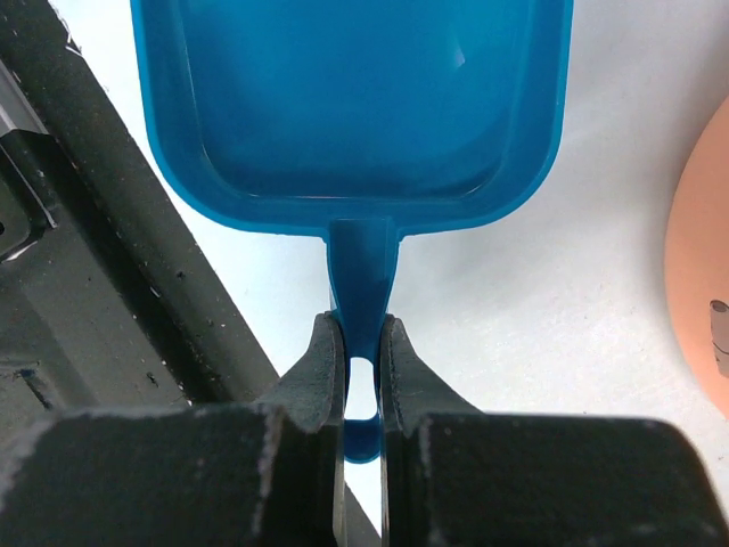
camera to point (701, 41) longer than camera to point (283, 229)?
yep
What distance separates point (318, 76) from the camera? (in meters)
0.131 meters
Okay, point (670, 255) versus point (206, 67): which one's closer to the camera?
point (206, 67)
